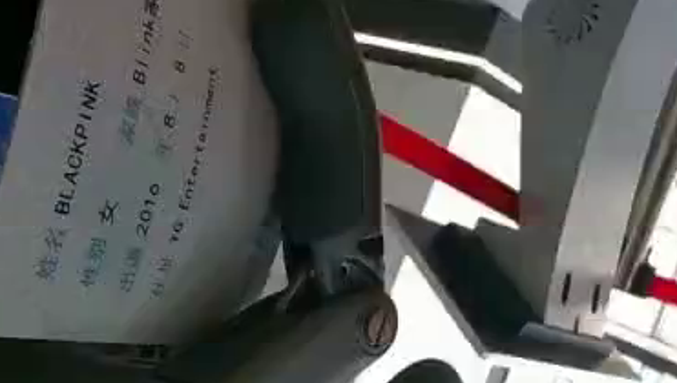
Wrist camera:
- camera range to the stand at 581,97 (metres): 1.22
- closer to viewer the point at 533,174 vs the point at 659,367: point at 533,174
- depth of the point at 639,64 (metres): 1.27
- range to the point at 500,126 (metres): 3.14
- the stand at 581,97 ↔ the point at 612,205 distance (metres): 0.20
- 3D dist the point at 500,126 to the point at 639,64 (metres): 1.88
